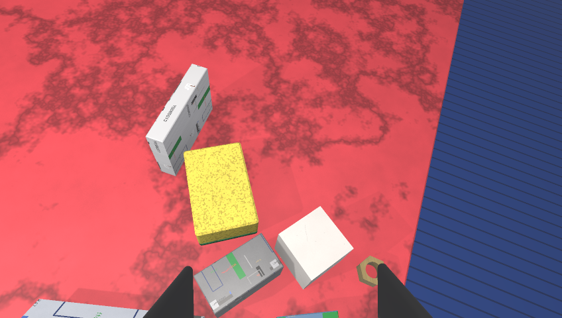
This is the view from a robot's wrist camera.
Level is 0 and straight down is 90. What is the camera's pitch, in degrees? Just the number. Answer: 60
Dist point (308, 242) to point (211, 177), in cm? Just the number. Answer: 12.1
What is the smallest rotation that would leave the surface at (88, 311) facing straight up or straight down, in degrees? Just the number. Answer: 42
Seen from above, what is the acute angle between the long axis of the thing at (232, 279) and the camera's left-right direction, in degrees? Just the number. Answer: 35
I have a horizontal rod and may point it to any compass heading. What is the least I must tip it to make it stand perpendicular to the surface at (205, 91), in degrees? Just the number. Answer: 0
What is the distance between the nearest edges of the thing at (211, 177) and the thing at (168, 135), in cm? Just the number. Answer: 0.8
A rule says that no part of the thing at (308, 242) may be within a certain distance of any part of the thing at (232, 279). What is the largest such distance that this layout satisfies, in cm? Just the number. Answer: 1.1
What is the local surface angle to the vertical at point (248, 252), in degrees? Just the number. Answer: 90
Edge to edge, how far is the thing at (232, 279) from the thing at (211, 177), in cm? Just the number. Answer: 1.2
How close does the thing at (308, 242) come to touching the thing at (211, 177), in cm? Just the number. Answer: 2.5
